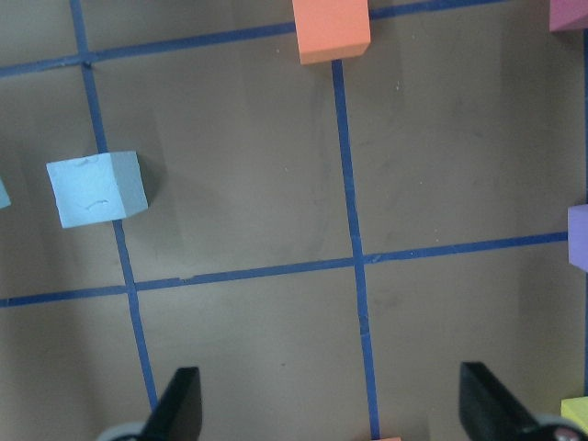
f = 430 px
the orange cube at pixel (332, 27) from gripper fingertips (centimeters): 28.5
